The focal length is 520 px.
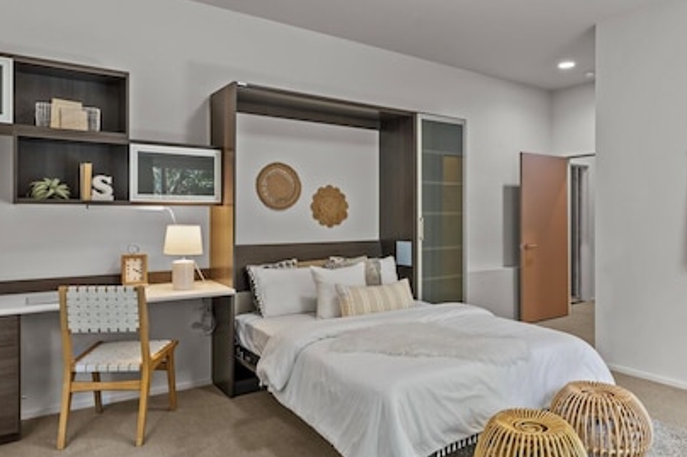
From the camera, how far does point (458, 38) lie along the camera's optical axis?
15.2ft

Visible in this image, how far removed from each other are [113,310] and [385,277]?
2116 mm

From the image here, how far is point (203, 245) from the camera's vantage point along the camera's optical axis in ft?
13.9

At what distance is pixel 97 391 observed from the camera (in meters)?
3.52

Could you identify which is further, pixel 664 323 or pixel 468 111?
pixel 468 111

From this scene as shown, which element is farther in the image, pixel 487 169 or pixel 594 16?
pixel 487 169

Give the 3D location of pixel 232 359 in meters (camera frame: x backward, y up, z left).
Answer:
(-3.91, -0.93, 0.78)

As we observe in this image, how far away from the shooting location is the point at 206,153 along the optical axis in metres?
3.92

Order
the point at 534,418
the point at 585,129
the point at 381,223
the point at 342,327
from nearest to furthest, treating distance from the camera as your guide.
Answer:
the point at 534,418 < the point at 342,327 < the point at 381,223 < the point at 585,129

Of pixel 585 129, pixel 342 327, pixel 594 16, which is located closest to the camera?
pixel 342 327

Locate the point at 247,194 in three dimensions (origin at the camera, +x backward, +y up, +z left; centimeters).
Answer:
(-437, 29, 77)

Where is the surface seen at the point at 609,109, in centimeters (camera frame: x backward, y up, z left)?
(-415, 102, -228)

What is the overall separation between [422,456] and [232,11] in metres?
3.60

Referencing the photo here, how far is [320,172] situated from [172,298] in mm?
1761

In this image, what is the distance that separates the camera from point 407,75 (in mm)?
5254

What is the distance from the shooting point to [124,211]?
3943mm

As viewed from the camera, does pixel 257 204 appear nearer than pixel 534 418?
No

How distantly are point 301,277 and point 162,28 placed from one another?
216cm

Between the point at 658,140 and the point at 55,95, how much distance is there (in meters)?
4.41

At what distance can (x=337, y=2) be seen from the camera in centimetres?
398

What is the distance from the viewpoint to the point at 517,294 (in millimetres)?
6087

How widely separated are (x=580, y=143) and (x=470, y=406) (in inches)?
185

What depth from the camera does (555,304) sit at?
622 cm
